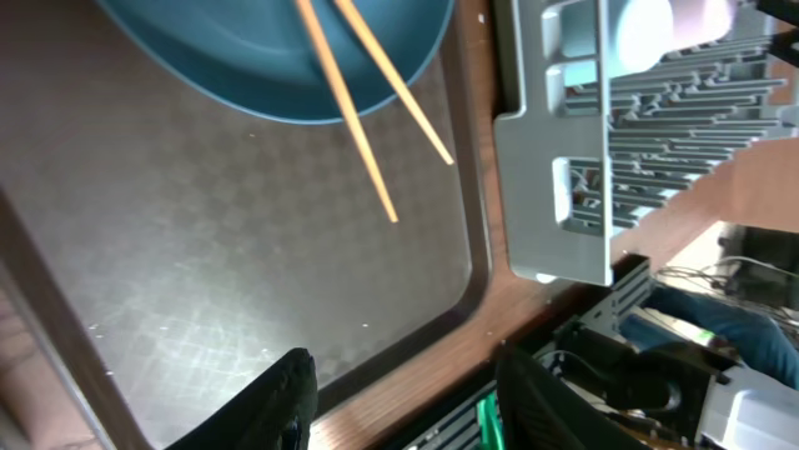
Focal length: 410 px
**Question:** Check the distance from my fingertips to the brown serving tray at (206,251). Use a full sentence.
**Answer:** Right now, the brown serving tray is 18.6 cm from the gripper tips.

